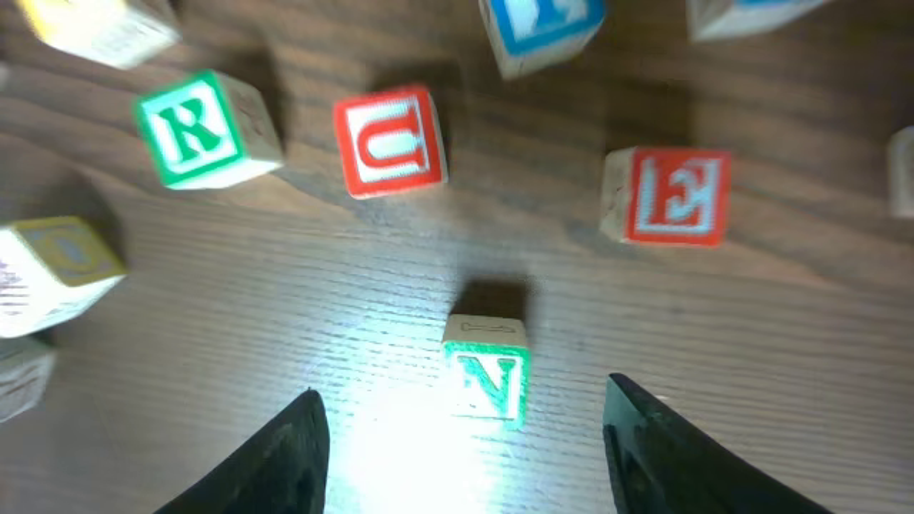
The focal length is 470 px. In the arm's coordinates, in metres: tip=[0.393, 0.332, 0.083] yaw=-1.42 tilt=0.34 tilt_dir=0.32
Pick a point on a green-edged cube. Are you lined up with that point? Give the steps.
Green-edged cube: pixel (487, 351)
Spot straight below the gripper: (463, 343)
Offset right in the image ~ 0.008 m
Offset up in the image ~ -0.003 m
Image right, in the arm's axes = (cos(yaw), sin(yaw)) = (cos(-1.42), sin(-1.42)) = (0.150, -0.989)
Image up, in the arm's axes = (-sin(yaw), cos(yaw)) = (0.989, 0.150)
Move = offset right * image right + offset up * image up = 0.008 * (0.150, -0.989) + (-0.003) * (0.989, 0.150) = (-0.002, -0.008) m
Target = tip + move = (0.393, 0.332) + (-0.002, -0.008) = (0.391, 0.324) m
Length of the move = sqrt((-0.002)**2 + (-0.008)**2) = 0.008 m
Lined up (within 0.02 m)? 0.008 < 0.02, so yes
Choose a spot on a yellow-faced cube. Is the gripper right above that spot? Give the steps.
Yellow-faced cube: pixel (116, 33)
Spot straight below the gripper: (463, 343)
Offset right in the image ~ -0.116 m
Offset up in the image ~ 0.102 m
Image right, in the arm's axes = (cos(yaw), sin(yaw)) = (cos(-1.42), sin(-1.42)) = (0.150, -0.989)
Image up, in the arm's axes = (-sin(yaw), cos(yaw)) = (0.989, 0.150)
Move = offset right * image right + offset up * image up = -0.116 * (0.150, -0.989) + 0.102 * (0.989, 0.150) = (0.083, 0.130) m
Target = tip + move = (0.393, 0.332) + (0.083, 0.130) = (0.476, 0.462) m
Length of the move = sqrt(0.083**2 + 0.130**2) = 0.154 m
Lined up (within 0.02 m)? 0.154 >= 0.02, so no
